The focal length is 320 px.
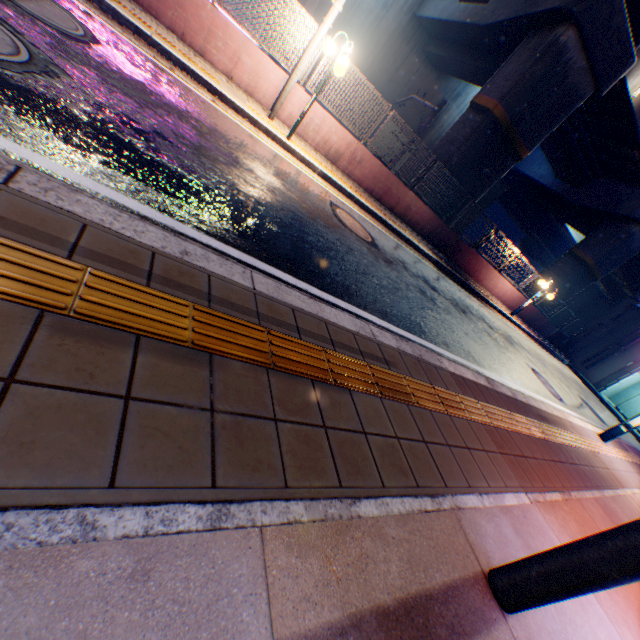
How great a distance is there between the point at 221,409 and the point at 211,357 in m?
0.30

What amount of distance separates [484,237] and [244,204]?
13.5 metres

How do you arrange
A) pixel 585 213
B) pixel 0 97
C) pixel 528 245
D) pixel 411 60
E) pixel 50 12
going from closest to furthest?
1. pixel 0 97
2. pixel 50 12
3. pixel 411 60
4. pixel 585 213
5. pixel 528 245

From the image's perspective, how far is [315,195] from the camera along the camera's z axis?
268 inches

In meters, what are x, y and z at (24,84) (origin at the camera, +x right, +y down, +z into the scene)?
(-2.39, -1.91, 2.59)

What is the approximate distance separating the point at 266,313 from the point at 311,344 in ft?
1.29

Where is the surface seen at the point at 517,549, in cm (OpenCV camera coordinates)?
(141, 164, 229)

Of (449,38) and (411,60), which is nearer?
(449,38)

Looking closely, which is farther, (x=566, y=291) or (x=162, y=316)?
(x=566, y=291)

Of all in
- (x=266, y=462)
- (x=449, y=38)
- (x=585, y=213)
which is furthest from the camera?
(x=585, y=213)

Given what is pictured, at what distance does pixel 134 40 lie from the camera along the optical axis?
5.68m

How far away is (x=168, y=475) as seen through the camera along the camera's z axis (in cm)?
115

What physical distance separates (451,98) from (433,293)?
1899 centimetres

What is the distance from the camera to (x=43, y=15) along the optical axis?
3807 mm

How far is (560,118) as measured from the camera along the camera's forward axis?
1276 cm

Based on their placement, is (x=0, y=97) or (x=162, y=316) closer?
(x=162, y=316)

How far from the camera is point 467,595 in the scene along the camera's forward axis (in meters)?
1.69

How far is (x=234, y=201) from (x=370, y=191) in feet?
28.0

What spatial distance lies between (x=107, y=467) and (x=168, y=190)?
2623mm

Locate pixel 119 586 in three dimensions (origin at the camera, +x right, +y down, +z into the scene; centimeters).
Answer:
(-55, 73, 88)

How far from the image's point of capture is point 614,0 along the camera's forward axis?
10.2 metres

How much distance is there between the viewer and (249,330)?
78.2 inches

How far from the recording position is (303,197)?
6.02 m
